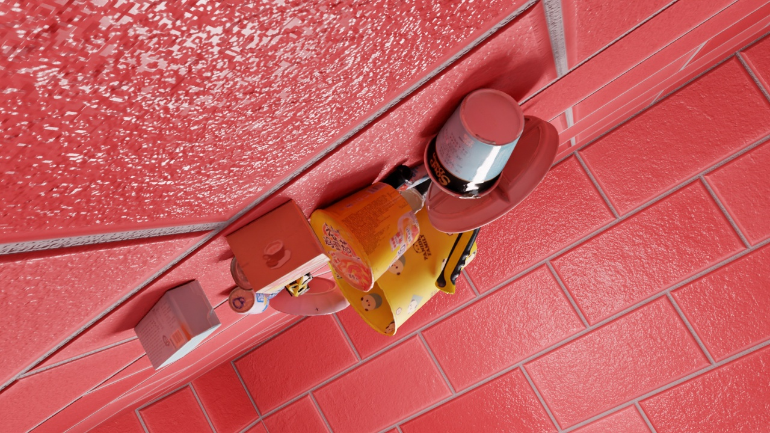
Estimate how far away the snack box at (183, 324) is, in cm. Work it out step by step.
Opposite edges: (140, 342), (211, 304)
Real size ≈ 11.8 cm
Apparent size = √((211 - 140)² + (342 - 304)²) = 81 px
Focal length ≈ 550 px
Depth = focal length × real size / apparent size = 550 × 11.8 / 81 = 80.1 cm
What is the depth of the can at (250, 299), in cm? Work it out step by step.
Opposite edges: (228, 298), (268, 306)
Real size ≈ 7.8 cm
Apparent size = √((268 - 228)² + (306 - 298)²) = 41 px
Depth = focal length × real size / apparent size = 550 × 7.8 / 41 = 104.6 cm
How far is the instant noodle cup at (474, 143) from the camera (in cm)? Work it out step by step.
Opposite edges: (503, 91), (446, 192)
Real size ≈ 14.4 cm
Apparent size = √((503 - 446)² + (192 - 91)²) = 116 px
Depth = focal length × real size / apparent size = 550 × 14.4 / 116 = 68.3 cm
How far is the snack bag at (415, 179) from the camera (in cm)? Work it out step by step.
Opposite edges: (397, 188), (428, 173)
Real size ≈ 5.6 cm
Apparent size = √((428 - 397)² + (188 - 173)²) = 34 px
Depth = focal length × real size / apparent size = 550 × 5.6 / 34 = 90.6 cm
